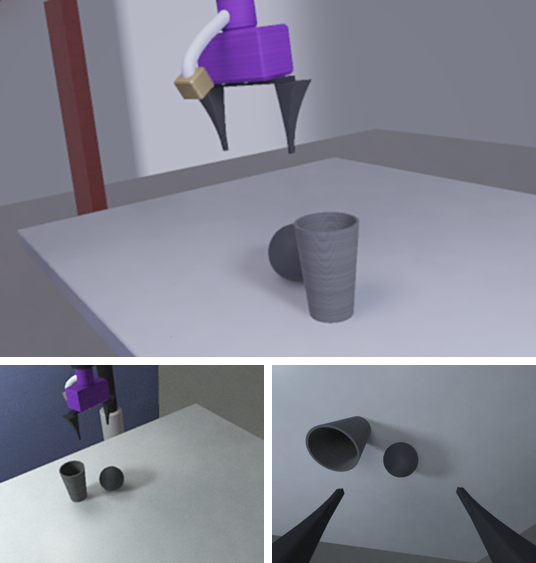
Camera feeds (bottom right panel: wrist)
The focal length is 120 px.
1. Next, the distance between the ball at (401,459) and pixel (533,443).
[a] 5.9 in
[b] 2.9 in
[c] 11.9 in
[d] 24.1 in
[c] 11.9 in
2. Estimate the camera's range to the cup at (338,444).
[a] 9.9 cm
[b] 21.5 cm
[b] 21.5 cm
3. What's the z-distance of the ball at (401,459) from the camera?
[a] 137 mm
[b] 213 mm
[b] 213 mm
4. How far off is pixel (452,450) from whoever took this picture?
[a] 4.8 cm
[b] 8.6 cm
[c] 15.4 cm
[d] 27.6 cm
[d] 27.6 cm
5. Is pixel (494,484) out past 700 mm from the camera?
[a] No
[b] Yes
[a] No
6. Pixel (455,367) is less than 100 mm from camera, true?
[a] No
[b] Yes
[a] No
